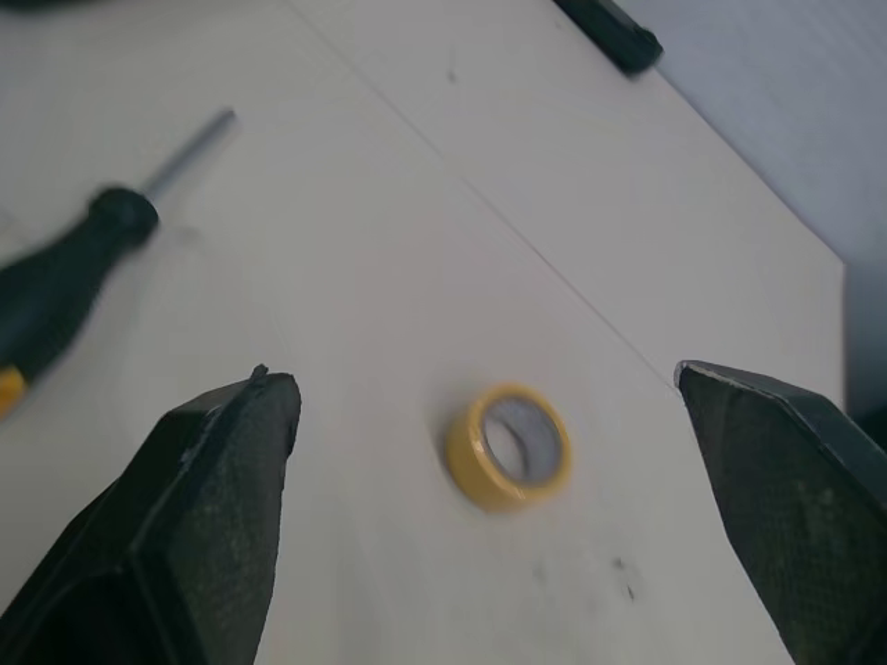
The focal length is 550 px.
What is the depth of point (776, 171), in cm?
61.7
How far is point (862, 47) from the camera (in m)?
0.527
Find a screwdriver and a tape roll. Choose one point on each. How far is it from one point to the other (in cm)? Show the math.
Screwdriver: at (50, 287), depth ~ 14.6 cm
Tape roll: at (513, 408), depth ~ 21.3 cm
Offset in the image plane ~ 13.9 cm
Depth offset = 21.3 - 14.6 = 6.7 cm
Total distance = sqrt(offset in the image plane**2 + depth offset**2) = sqrt(13.9**2 + 6.7**2) = 15.4 cm
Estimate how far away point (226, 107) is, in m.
0.230
